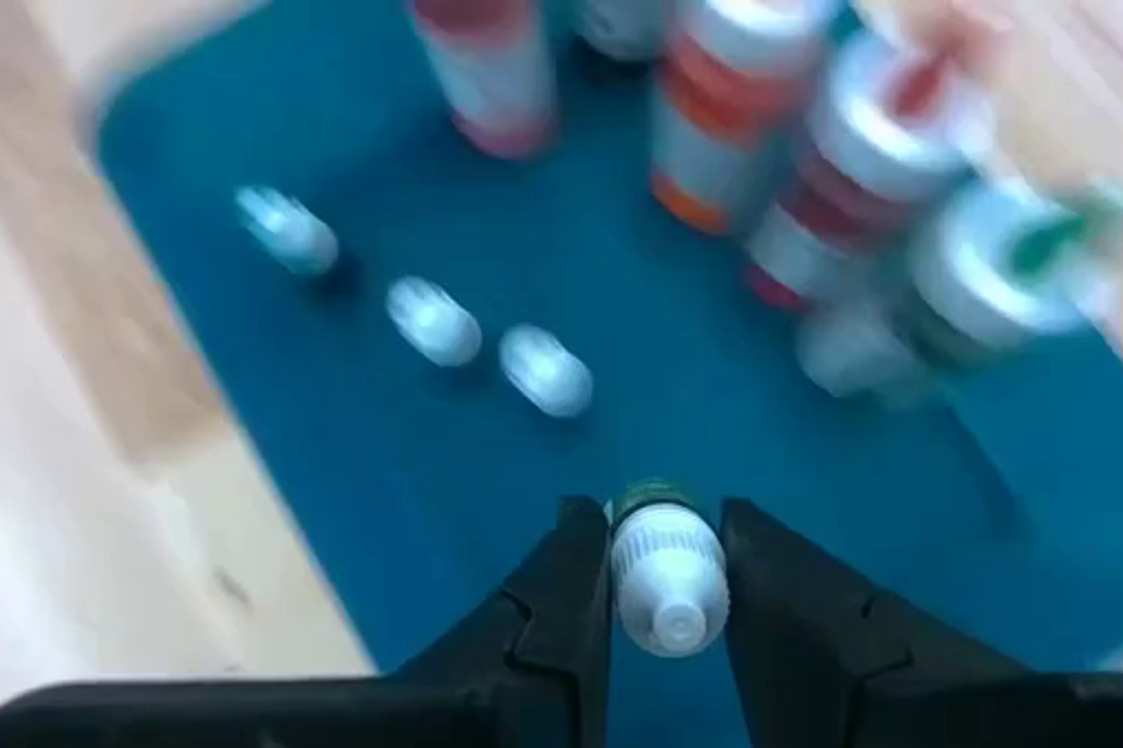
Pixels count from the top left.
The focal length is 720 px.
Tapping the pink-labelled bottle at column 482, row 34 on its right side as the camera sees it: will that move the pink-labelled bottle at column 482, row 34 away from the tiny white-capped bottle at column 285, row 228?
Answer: no
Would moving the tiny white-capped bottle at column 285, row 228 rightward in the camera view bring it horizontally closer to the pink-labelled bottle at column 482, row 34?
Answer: yes
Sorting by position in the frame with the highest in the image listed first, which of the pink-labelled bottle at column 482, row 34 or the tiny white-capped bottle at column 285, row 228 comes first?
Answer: the pink-labelled bottle
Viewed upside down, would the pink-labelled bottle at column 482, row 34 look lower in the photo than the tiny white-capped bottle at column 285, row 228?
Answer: yes
